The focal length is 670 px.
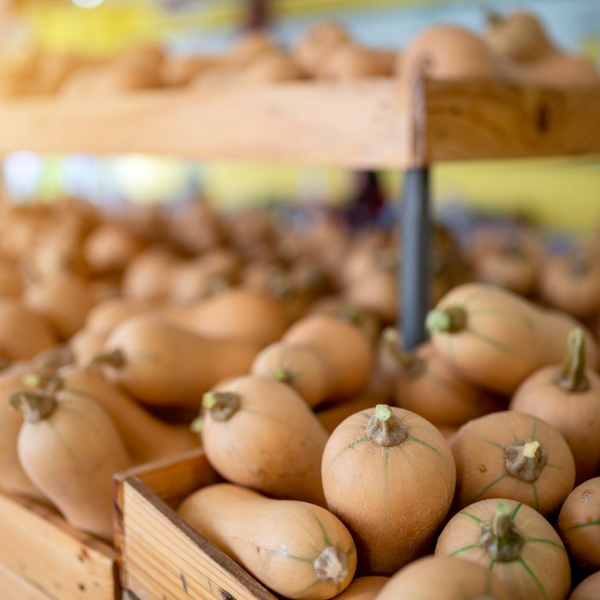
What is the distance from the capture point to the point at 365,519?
24.0 inches

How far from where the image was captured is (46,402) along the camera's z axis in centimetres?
81

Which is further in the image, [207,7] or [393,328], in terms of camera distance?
[207,7]

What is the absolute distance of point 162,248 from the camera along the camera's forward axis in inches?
71.7

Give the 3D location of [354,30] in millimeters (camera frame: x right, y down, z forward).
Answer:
(334, -1654, 4141)

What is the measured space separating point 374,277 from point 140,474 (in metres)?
0.77

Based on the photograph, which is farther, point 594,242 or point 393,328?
point 594,242

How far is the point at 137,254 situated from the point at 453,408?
1144 mm

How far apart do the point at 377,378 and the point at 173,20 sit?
17.5 feet

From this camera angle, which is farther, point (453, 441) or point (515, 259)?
point (515, 259)

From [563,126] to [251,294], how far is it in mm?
597

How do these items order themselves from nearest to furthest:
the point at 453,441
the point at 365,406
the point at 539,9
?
the point at 453,441, the point at 365,406, the point at 539,9

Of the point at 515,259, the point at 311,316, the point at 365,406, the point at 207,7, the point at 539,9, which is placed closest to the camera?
the point at 365,406

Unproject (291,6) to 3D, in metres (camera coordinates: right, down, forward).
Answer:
(-0.05, -1.92, 4.40)

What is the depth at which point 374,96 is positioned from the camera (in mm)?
856

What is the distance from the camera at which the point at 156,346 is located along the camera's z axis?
3.28ft

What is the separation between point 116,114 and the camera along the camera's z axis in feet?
3.99

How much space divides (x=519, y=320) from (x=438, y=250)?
0.63 meters

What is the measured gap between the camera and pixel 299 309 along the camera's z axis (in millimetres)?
1357

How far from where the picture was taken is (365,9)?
4043 mm

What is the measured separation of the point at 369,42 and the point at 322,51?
2885 mm

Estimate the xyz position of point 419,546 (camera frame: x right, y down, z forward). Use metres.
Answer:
(0.11, 0.23, 0.63)

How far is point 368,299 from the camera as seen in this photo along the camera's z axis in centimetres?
135
